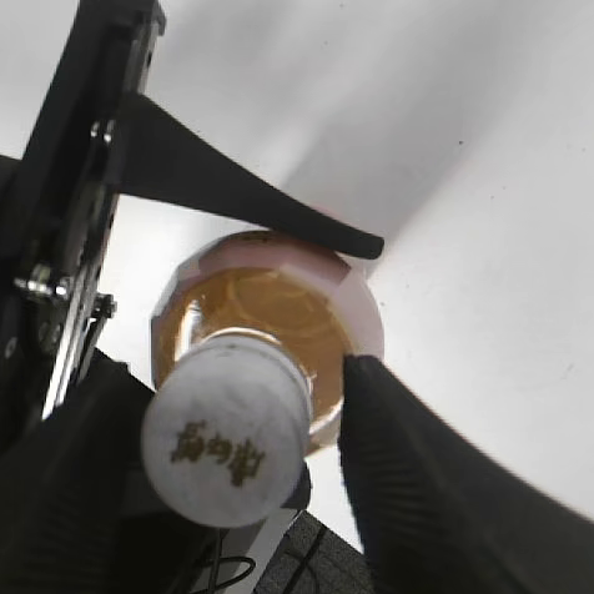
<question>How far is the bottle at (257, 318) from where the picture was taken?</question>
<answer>0.143 m</answer>
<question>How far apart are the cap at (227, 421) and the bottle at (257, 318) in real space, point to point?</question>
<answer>0.043 m</answer>
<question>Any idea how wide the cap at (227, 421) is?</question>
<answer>0.028 m</answer>
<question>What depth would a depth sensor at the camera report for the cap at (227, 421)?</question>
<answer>0.102 m</answer>
